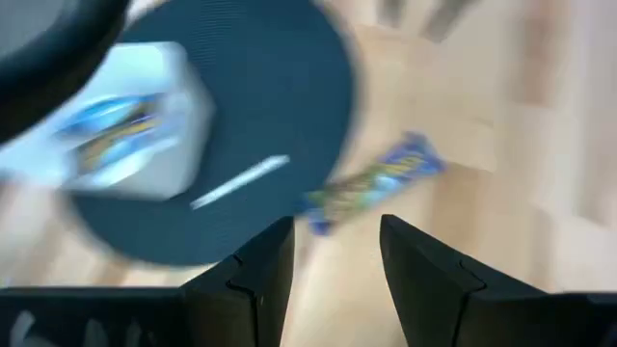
| fingertips to the bar located at (376, 181) (millimeters) | 200 |
